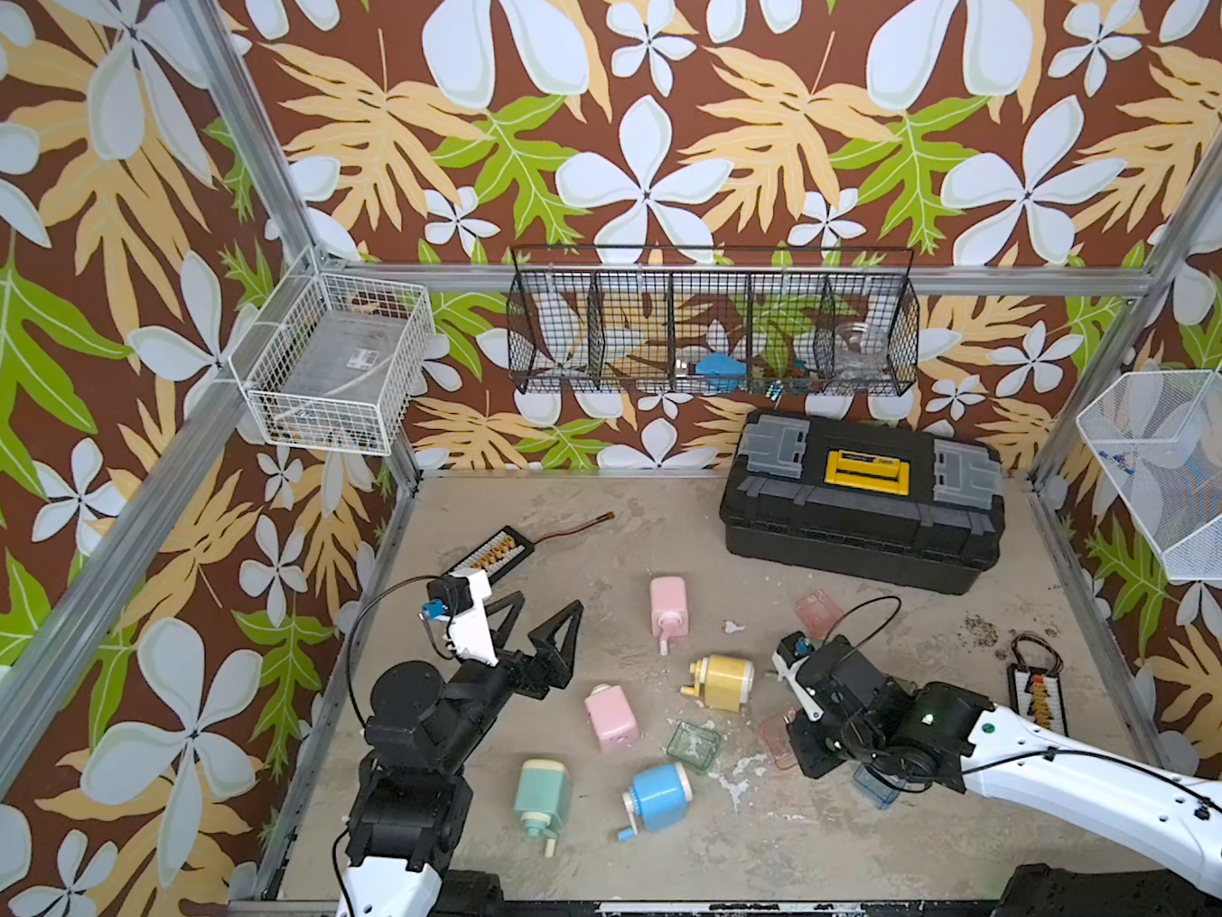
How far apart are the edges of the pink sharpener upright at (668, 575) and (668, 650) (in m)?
0.114
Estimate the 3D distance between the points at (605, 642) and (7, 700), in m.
0.641
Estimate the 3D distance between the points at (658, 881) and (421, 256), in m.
0.898
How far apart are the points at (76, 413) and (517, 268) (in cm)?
52.5
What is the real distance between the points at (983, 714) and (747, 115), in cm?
72.1
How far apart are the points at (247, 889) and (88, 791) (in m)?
0.322
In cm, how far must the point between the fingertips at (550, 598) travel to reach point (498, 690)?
12.0
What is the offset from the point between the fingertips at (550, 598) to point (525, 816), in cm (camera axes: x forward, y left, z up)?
7.5, 4.6, -26.6
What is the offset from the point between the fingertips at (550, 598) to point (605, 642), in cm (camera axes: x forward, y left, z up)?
29.9, -2.0, -9.4
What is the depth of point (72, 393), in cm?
57.6
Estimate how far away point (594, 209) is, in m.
0.889
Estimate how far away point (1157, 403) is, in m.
0.965
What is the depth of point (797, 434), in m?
1.033
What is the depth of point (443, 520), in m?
1.179
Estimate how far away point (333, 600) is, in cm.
102.8
